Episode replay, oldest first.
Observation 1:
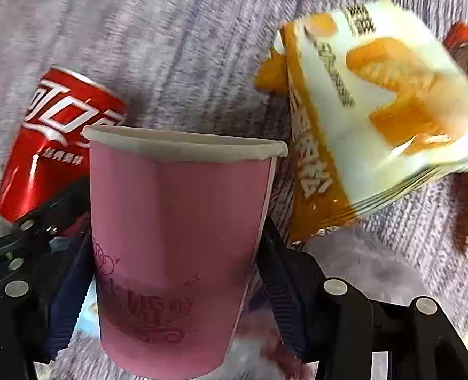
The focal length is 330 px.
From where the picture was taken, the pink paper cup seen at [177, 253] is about 8.7 cm away.
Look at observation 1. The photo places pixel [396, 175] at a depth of 10.3 cm.
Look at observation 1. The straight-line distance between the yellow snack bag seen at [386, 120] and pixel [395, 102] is 1.0 cm.
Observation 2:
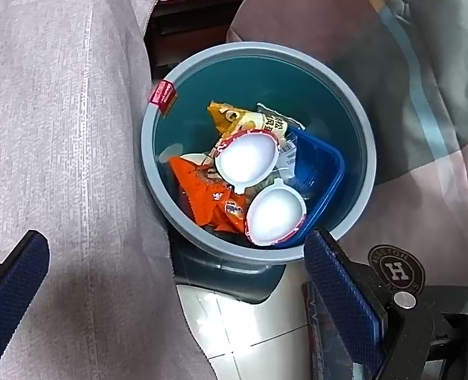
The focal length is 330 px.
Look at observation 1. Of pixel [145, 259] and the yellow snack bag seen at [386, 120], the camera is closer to pixel [145, 259].
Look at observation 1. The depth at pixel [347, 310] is 7.6 cm.
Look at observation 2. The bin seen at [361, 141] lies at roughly 32.7 cm from the camera.
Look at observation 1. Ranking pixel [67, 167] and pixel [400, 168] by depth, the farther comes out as pixel [67, 167].
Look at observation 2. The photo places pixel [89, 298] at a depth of 18.4 cm.
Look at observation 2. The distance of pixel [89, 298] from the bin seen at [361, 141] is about 29.0 cm.
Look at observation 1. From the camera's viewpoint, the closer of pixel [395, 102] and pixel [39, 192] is pixel [395, 102].
